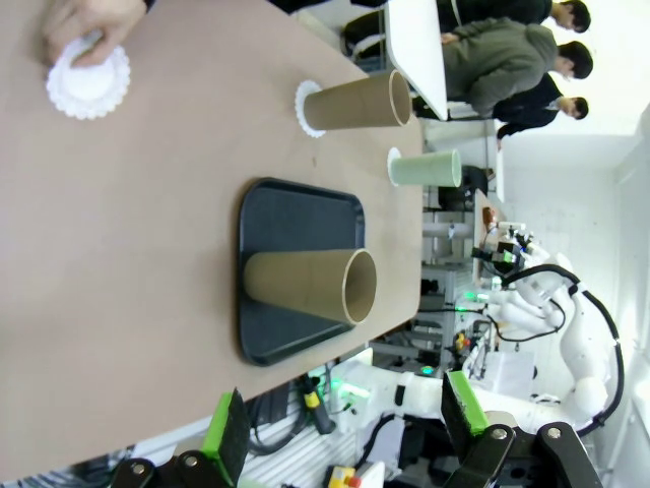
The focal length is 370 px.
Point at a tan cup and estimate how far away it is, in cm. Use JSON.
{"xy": [330, 285], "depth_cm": 38.7}
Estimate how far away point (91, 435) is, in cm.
28.7
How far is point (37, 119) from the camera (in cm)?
23.8
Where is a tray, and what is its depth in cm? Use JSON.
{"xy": [285, 216], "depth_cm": 54.4}
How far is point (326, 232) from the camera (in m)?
0.638
